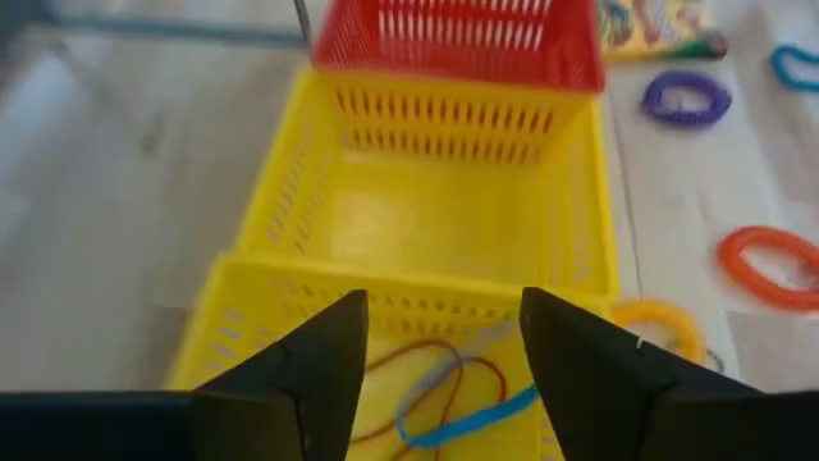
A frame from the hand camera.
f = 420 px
(1) sideways move needed to align with the red basket at (490, 40)?
Solution: Right: 4.6 cm
(2) Question for the scene: gripper goes 50 cm ahead in its facing direction — is the red basket at (490, 40) still beyond it? Yes or no?
Solution: No
(3) Estimate the vertical offset, in the gripper's frame, from the end-effector axis to the red basket at (490, 40).
Solution: Up: 8.5 cm
(4) The yellow basket at (433, 177) closer than 30 cm to the fingertips? Yes or no?
Solution: Yes
